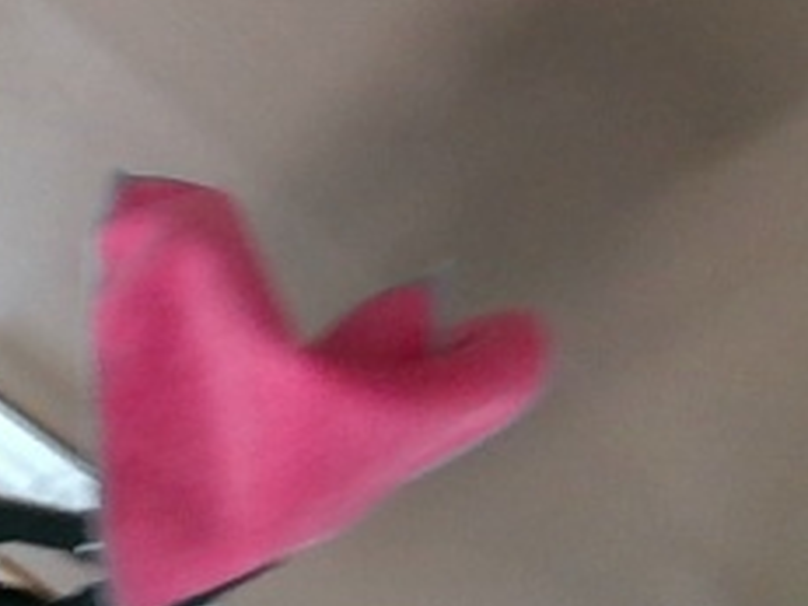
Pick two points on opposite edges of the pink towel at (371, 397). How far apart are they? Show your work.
Physical span ≈ 16.1 cm
Endpoints: (99, 397), (533, 397)
Span in pixels = 533 − 99 = 434 px
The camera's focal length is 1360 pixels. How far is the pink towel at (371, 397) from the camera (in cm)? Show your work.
Distance from the camera = focal length × physical span / span in pixels = 1360 × 16.1 / 434 = 50.5 cm
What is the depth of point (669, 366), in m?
0.773
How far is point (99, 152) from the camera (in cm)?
85.2
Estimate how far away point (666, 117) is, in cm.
67.4
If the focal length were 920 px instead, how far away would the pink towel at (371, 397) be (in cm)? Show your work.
Distance from the camera = focal length × physical span / span in pixels = 920 × 16.1 / 434 = 34.1 cm
